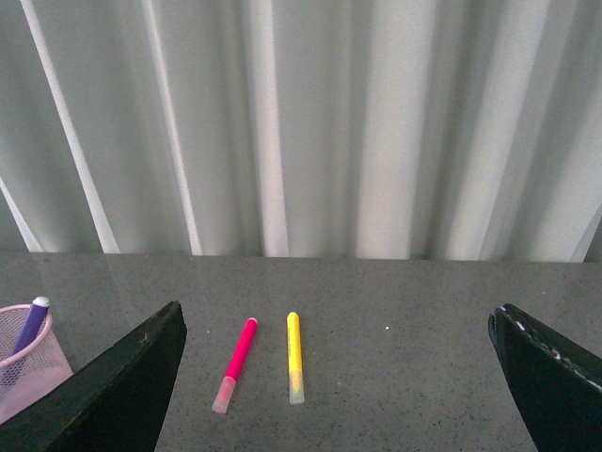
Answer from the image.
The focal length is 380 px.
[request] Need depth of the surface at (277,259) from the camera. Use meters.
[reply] 0.652 m.
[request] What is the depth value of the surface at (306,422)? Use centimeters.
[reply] 38.3 cm.
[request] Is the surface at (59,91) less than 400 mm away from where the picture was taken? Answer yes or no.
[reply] No.
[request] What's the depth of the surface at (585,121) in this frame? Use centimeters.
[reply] 52.9 cm.
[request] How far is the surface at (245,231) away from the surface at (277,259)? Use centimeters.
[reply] 9.1 cm.
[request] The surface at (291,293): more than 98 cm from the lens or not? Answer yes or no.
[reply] No.
